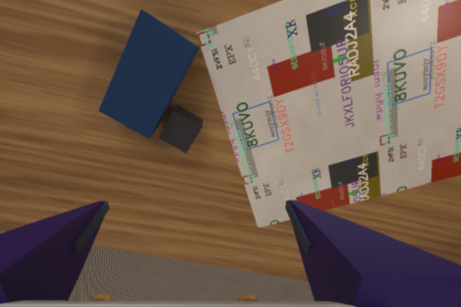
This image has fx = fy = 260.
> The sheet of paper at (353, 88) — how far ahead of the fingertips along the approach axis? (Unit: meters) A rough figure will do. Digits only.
0.13
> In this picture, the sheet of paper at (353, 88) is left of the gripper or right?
right
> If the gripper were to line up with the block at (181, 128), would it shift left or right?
left
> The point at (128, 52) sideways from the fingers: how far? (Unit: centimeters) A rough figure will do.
5 left
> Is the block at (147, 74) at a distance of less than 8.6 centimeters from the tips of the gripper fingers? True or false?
false
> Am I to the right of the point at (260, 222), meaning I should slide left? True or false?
false
